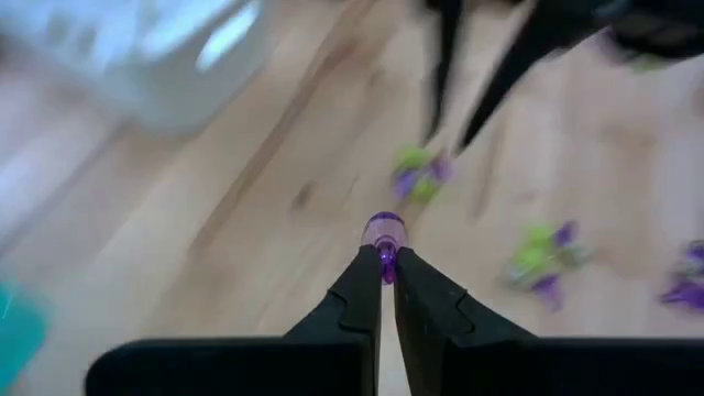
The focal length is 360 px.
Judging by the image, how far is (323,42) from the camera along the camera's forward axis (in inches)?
13.13

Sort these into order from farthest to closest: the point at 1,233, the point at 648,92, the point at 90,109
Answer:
1. the point at 648,92
2. the point at 90,109
3. the point at 1,233

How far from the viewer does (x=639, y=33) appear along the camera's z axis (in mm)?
169

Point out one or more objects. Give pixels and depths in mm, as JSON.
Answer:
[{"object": "purple trinket", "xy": [384, 233], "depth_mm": 112}]

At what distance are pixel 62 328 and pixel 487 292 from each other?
0.837 ft

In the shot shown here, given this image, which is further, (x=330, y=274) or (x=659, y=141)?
(x=659, y=141)

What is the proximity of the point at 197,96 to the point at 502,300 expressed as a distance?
24.8cm

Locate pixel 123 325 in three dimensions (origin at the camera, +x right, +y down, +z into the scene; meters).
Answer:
(-0.130, 0.070, 0.199)

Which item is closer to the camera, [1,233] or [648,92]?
[1,233]

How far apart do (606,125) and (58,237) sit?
0.450 meters

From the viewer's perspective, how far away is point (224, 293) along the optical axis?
0.705 ft

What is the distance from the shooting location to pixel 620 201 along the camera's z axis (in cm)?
29.7

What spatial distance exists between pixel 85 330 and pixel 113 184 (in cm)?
9.4

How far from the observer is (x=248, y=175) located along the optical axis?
25.5 centimetres

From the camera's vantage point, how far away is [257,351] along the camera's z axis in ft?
0.114

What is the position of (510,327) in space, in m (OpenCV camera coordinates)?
(0.027, 0.022, 0.062)

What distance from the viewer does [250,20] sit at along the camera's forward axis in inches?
9.83

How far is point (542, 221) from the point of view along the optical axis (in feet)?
0.903
